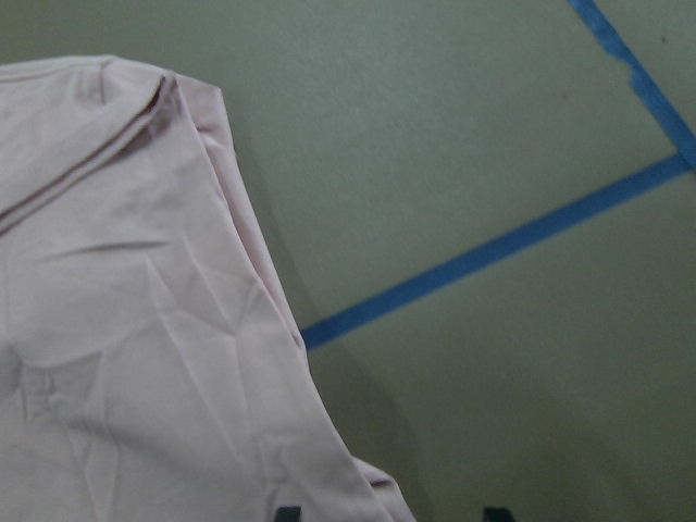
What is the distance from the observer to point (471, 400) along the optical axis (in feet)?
0.671

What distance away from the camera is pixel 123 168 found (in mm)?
244

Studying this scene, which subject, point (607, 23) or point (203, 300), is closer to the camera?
point (203, 300)

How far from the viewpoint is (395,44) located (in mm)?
252

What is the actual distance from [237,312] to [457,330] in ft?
0.307

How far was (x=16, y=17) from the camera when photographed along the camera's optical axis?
28.5 centimetres

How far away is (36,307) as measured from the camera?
23.5 cm

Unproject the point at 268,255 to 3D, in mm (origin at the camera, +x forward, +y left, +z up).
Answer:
(224, 36, 2)

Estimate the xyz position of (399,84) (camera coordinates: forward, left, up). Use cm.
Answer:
(24.6, -2.5, 8.6)

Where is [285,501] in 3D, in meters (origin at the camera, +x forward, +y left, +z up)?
(0.200, 0.025, -0.097)

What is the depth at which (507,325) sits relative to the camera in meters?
0.210

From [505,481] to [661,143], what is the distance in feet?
0.529

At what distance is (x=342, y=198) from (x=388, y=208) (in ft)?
0.073

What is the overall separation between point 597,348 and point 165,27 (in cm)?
26.5

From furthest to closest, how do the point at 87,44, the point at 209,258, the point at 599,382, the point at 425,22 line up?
the point at 87,44 → the point at 425,22 → the point at 209,258 → the point at 599,382

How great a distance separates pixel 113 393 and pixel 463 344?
15.3 centimetres

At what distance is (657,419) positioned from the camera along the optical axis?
19.5cm

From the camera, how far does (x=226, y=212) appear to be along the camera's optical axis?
227 mm

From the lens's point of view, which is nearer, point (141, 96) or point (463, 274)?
point (463, 274)

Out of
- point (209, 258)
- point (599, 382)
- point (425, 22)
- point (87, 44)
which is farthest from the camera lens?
point (87, 44)

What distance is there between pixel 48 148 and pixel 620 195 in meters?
0.277

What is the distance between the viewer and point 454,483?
197 millimetres
